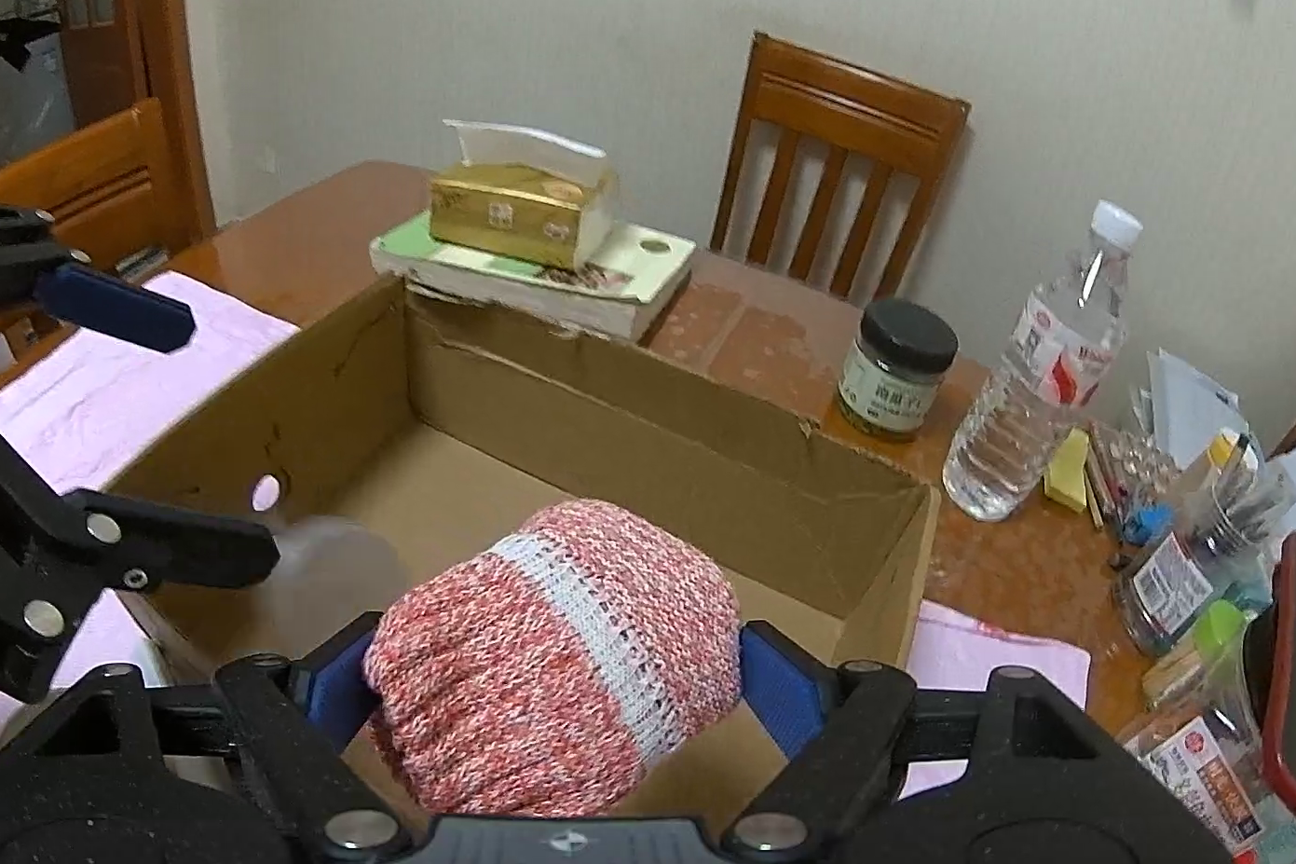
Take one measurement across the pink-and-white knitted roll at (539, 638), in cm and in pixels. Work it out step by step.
Actual span ~ 5.5 cm
Edge pixels: (486, 551), (633, 791)
Span in pixels = sqrt((633 - 486)**2 + (791 - 551)**2) = 281 px
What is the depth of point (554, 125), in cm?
131.1
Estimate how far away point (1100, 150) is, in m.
0.793
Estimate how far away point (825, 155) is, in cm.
106.0
